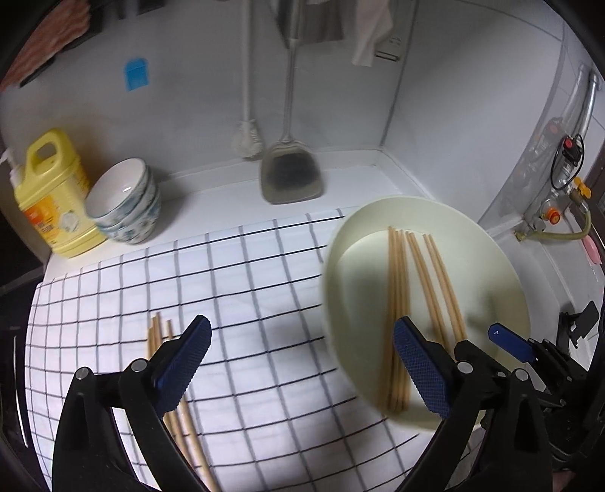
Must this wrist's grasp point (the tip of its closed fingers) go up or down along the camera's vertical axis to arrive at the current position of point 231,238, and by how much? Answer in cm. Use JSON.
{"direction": "up", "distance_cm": 5.4}

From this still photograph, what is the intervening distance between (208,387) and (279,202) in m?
0.278

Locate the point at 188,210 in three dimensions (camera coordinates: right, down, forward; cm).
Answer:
(-19.0, -7.1, 34.8)

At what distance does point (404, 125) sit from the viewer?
1.193ft

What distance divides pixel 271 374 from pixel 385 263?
19.1 cm

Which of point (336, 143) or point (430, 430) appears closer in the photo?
point (430, 430)

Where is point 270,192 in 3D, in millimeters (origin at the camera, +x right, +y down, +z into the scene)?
(-47, -91, 338)

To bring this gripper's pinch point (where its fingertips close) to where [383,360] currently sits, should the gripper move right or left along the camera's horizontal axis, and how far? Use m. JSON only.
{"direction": "right", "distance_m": 0.084}

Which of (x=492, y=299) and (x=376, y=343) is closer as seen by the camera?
(x=376, y=343)

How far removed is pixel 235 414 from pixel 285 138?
353mm

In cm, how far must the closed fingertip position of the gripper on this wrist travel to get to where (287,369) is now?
12.8

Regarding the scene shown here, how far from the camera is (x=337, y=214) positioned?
330 mm

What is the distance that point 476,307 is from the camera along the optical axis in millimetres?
252

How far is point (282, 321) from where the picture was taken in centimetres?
25.4

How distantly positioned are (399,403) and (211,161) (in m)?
0.428

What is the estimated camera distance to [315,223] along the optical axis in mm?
321

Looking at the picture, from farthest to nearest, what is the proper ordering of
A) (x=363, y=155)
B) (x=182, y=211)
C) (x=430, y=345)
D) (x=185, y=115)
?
(x=363, y=155), (x=182, y=211), (x=185, y=115), (x=430, y=345)

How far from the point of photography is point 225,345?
23.1 centimetres

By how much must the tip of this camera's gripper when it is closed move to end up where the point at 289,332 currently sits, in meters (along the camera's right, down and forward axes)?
(-0.014, 0.054, 0.116)

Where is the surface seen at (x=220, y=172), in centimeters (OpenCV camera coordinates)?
(-14.2, -13.8, 36.6)

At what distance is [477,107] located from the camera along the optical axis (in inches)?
8.17

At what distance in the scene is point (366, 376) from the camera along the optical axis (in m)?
0.201

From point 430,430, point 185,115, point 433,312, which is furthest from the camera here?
point 185,115

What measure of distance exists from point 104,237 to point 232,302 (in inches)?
10.70

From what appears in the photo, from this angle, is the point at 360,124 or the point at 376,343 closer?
the point at 376,343

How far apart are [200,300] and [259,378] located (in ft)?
0.380

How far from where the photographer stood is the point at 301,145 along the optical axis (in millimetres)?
315
